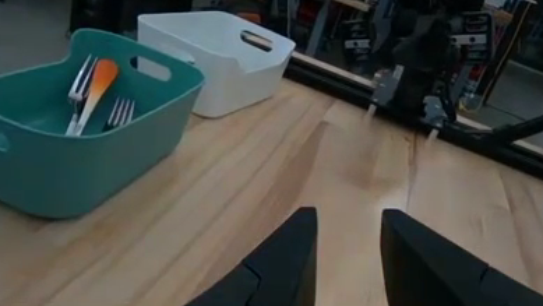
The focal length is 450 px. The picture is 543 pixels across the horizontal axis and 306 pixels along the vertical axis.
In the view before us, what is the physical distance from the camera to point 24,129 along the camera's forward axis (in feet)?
0.942

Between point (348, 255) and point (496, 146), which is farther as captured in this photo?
point (496, 146)

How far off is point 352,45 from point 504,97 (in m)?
3.793

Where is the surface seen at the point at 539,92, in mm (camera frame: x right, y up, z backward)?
(2629, 590, -4184)

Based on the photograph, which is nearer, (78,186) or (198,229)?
(78,186)

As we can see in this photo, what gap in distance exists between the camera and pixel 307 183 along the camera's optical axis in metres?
0.485

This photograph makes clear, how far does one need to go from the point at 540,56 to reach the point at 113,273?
5.133 m

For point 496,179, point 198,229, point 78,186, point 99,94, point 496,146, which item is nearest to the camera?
point 78,186

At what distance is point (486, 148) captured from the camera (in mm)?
709

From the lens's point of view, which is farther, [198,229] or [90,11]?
[90,11]

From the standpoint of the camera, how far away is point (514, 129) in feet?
2.246

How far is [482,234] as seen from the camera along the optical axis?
0.491 metres

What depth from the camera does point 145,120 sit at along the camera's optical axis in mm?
349

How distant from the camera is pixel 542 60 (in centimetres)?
442.0

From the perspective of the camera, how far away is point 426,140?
70.6 cm

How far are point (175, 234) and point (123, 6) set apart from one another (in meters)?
3.016

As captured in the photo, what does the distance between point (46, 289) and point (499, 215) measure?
1.620ft

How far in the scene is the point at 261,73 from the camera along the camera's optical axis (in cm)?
59.8

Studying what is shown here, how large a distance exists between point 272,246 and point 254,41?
65.1 cm

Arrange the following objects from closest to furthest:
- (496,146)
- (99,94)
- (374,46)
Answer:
(99,94), (374,46), (496,146)

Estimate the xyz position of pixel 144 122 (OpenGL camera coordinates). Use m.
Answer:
(-0.094, 0.023, -0.351)

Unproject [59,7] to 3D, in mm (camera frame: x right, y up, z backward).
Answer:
(-1602, 1104, -3595)

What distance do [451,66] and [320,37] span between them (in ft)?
8.971
